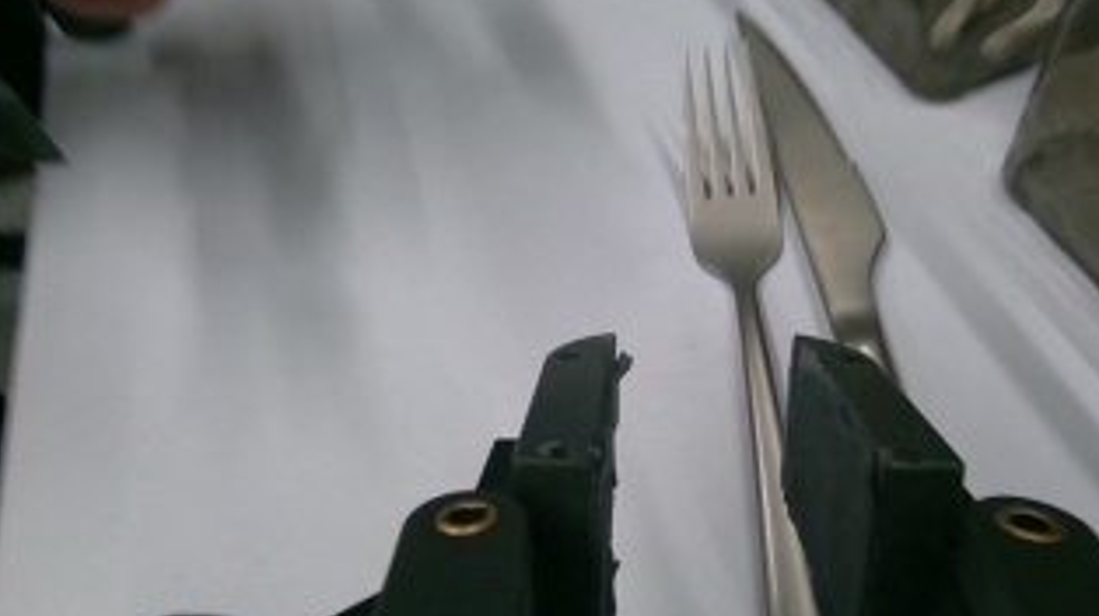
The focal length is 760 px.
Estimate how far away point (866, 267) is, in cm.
18.5
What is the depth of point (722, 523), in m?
0.159
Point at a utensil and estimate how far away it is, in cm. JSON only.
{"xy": [733, 201], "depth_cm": 20.5}
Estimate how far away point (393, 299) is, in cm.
20.6
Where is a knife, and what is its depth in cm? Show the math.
Position in the image: (834, 208)
Endpoints: (793, 204), (862, 180)
Apparent span = sqrt((862 - 793)^2 + (204 - 180)^2) = 73 px
True span: about 2.0 cm
Distance = focal length * true span / apparent span = 760 * 2.0 / 73 = 20.8 cm
